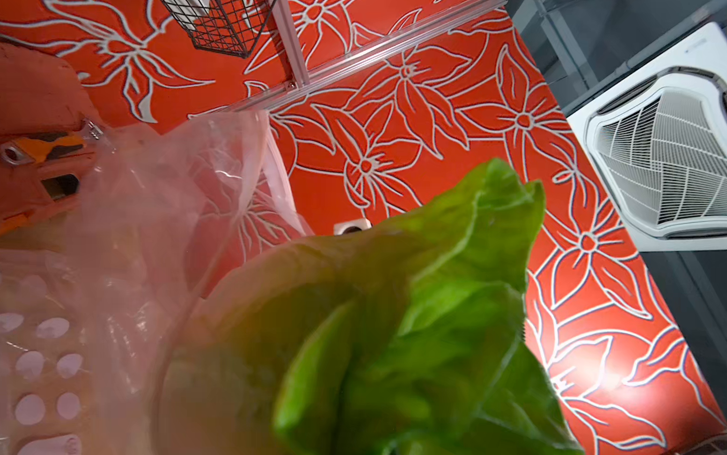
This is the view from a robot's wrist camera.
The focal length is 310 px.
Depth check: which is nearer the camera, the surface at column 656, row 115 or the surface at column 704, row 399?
surface at column 704, row 399
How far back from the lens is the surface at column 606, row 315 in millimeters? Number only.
721
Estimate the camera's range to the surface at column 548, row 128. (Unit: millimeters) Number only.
760
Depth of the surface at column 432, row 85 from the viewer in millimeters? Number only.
768
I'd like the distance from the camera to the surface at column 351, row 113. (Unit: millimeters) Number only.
758
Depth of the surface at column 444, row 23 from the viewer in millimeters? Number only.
769
